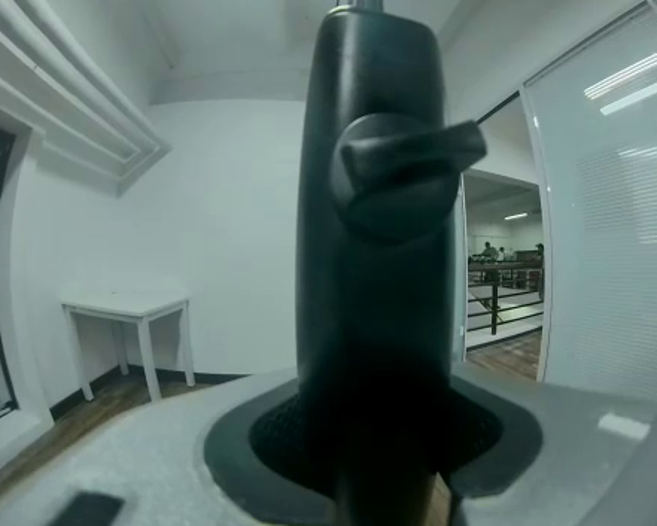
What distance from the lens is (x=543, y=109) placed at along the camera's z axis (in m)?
0.901

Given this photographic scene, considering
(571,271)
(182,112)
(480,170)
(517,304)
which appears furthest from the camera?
(517,304)

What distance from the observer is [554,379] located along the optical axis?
0.910m

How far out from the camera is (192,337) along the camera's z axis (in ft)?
5.955

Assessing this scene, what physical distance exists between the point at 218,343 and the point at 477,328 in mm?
2797

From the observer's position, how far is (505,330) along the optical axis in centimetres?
232.1

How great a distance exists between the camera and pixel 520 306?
2393mm

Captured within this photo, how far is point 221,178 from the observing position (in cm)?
180.7

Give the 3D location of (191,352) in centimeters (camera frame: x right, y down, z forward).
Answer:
(-121.0, 77.1, 181.6)

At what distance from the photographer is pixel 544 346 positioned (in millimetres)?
1013

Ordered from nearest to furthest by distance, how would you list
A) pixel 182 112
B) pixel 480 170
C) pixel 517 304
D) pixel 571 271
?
pixel 571 271, pixel 182 112, pixel 480 170, pixel 517 304

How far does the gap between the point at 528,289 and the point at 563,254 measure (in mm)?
2260

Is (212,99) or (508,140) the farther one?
(508,140)

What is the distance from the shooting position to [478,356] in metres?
1.962

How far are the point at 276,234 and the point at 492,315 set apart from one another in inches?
103.66

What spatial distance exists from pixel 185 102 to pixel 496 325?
13.927 ft

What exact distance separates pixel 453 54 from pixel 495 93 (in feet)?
3.259

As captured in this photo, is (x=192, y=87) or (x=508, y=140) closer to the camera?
(x=192, y=87)

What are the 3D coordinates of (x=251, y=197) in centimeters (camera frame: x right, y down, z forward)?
(-65.4, -53.7, 183.2)

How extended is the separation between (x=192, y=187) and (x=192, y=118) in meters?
0.678

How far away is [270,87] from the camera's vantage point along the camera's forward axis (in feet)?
6.163

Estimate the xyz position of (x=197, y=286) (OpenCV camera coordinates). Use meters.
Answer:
(-1.099, 0.202, 1.814)
